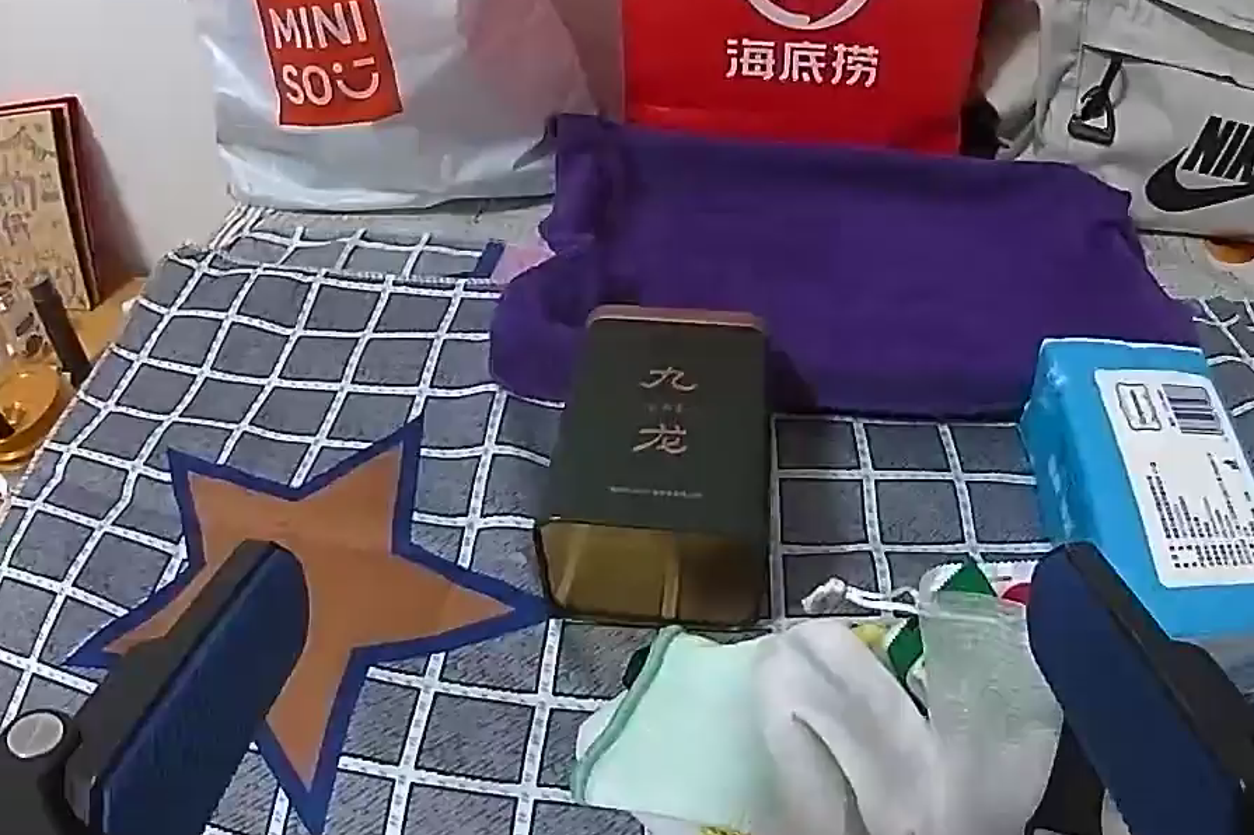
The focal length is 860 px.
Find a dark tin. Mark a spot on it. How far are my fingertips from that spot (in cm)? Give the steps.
Where the fingertips would meet: pixel (669, 528), depth ≈ 13.1 cm
Dark tin: pixel (664, 467), depth ≈ 29.8 cm
Forward = object depth − fingertip depth = 29.8 − 13.1 = 16.7 cm
Right of the fingertips ≈ -0.2 cm
Down from the fingertips ≈ 2.2 cm
Total distance = √(forward² + right² + down²) = √(16.7² + (-0.2)² + 2.2²) = 16.8 cm
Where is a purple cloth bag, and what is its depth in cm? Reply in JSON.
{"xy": [824, 269], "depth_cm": 49.6}
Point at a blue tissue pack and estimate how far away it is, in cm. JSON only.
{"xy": [1162, 478], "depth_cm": 29.5}
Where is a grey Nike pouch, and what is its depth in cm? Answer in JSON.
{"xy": [1188, 114], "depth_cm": 49.7}
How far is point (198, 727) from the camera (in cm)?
7.1
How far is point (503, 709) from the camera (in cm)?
28.1
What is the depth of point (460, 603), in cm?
31.8
